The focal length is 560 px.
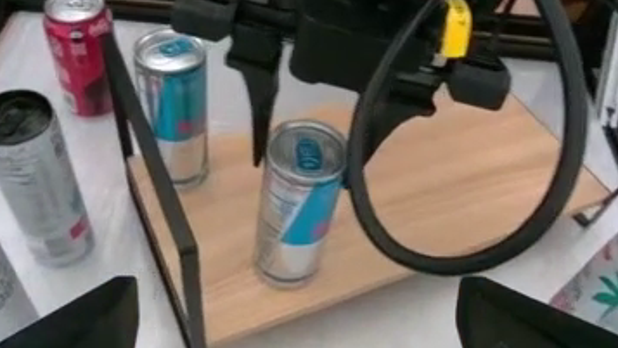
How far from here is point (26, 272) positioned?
463mm

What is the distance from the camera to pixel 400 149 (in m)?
0.55

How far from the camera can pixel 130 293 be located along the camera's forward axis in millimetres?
96

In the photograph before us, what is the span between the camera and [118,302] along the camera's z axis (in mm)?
88

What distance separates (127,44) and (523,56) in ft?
1.65

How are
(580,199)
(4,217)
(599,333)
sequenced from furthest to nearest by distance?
(580,199) → (4,217) → (599,333)

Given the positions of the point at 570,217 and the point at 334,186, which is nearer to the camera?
the point at 334,186

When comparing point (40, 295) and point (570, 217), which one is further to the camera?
point (570, 217)

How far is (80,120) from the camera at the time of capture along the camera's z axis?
1.932 ft

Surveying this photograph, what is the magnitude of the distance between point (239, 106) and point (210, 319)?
0.960ft

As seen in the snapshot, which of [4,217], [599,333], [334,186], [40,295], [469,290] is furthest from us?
[4,217]

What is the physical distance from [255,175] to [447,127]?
20.7 cm

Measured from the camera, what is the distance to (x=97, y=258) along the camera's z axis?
0.48 metres

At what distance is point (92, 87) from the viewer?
0.56 m

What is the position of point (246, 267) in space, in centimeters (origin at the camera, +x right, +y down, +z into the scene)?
(-5.1, 7.4, 43.9)

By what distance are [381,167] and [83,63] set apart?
0.30 m

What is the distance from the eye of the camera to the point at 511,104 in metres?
0.62

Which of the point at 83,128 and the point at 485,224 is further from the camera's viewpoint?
the point at 83,128

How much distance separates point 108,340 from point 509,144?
542mm

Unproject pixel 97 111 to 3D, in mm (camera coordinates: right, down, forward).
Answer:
(-228, -67, 584)

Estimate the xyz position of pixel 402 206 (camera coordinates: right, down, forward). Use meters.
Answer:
(0.080, 0.030, 0.502)

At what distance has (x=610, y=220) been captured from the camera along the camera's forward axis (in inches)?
23.32

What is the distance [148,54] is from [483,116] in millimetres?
357
